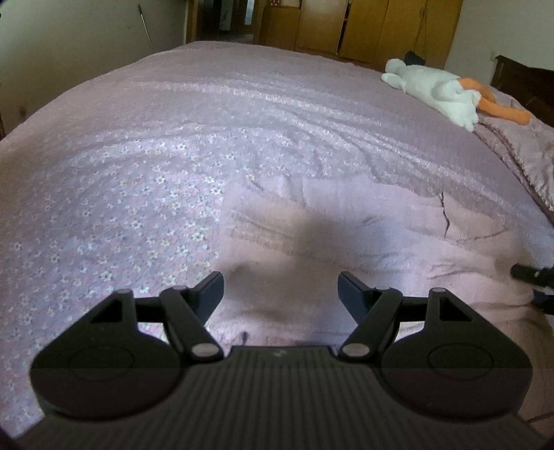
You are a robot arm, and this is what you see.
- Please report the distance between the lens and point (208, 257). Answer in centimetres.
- ~21.9 centimetres
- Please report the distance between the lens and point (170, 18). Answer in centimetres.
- ~201.3 centimetres
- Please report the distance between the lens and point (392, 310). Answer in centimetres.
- ~8.0 centimetres
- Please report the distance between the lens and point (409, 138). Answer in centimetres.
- ~51.3 centimetres
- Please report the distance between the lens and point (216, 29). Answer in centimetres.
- ~264.9 centimetres
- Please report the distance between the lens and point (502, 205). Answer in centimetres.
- ~38.9 centimetres
